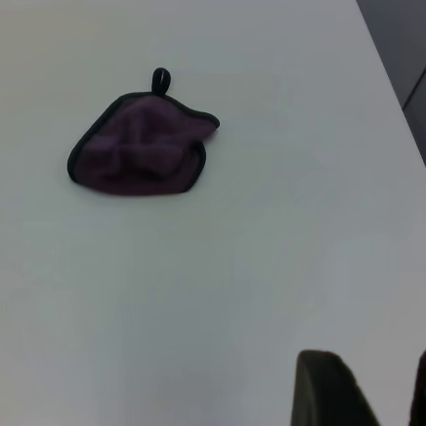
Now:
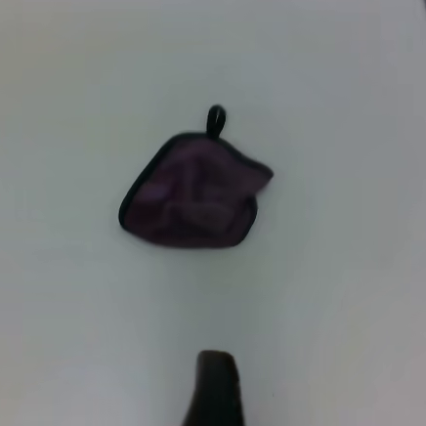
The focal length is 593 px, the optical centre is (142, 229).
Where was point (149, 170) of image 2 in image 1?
[96, 126]
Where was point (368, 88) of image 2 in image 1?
[304, 55]
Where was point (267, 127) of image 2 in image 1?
[211, 90]
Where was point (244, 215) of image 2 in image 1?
[193, 161]
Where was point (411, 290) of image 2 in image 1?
[362, 222]
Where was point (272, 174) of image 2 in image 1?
[218, 123]
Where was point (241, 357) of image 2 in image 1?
[199, 290]
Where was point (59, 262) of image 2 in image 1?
[6, 213]
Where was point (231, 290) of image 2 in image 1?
[184, 230]
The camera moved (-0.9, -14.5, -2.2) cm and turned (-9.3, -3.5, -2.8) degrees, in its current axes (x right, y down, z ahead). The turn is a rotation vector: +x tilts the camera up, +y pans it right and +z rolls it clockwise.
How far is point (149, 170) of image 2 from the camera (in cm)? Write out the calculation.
Same point in image 1: (96, 126)
Lens distortion: small
Corrected for the turn = (96, 126) rotated by (9.3, 3.5, 2.8) degrees = (139, 22)
Disparity in y = 22 - 170 = -148 px
Pixels from centre = 22 - 229 = -207 px
Depth = (focal length * move down - pixels from centre * move ahead) / disparity = (593 * (-14.5) - (-207) * (-2.2)) / (-148) = (-8598.5 - 455.4) / (-148) = -9053.9 / (-148) = 61.2 cm
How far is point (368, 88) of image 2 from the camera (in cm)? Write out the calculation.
Same point in image 1: (304, 55)
Lens distortion: small
Corrected for the turn = (304, 55) rotated by (9.3, 3.5, 2.8) degrees = (367, -51)
Disparity in y = -51 - 88 = -139 px
Pixels from centre = -51 - 229 = -280 px
Depth = (focal length * move down - pixels from centre * move ahead) / disparity = (593 * (-14.5) - (-280) * (-2.2)) / (-139) = (-8598.5 - 616) / (-139) = -9214.5 / (-139) = 66.3 cm
